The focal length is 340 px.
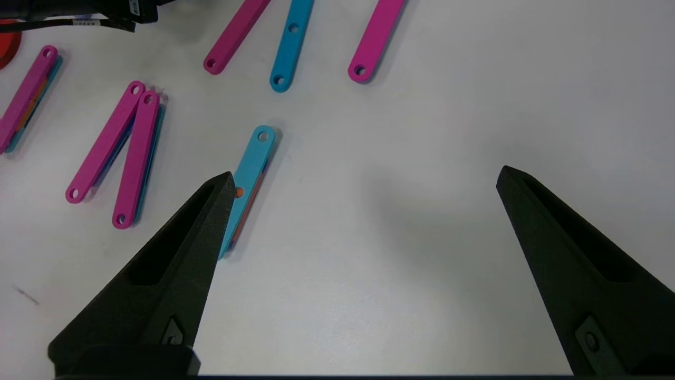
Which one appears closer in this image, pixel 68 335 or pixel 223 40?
pixel 68 335

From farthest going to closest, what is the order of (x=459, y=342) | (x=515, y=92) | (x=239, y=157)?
(x=239, y=157), (x=515, y=92), (x=459, y=342)

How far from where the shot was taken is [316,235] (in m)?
0.271

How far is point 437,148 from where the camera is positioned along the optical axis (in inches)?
10.38

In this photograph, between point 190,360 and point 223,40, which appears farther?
point 223,40

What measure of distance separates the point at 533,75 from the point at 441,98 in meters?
0.070

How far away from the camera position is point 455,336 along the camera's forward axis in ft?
0.774

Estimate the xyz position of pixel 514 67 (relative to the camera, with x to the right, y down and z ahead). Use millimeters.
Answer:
(134, -98, 263)

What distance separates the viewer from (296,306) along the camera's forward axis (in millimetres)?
264

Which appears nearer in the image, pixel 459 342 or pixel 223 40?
pixel 459 342

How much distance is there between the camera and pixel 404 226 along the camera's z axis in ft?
0.847

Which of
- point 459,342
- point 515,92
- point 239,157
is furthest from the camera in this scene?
point 239,157

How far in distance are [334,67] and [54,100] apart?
0.304 m

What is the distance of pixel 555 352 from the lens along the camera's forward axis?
0.728 feet

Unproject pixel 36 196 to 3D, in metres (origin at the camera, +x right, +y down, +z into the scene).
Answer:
(-0.303, 0.002, 0.340)

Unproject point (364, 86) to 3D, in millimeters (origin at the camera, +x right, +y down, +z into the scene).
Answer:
(20, -90, 286)

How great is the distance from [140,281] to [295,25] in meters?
0.284

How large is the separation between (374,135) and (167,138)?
0.633 ft

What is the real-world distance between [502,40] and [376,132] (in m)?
0.122

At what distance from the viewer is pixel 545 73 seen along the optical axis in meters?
0.257

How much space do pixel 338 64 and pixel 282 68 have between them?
4.8cm

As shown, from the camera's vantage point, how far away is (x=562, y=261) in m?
0.085

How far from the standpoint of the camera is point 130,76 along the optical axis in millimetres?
342
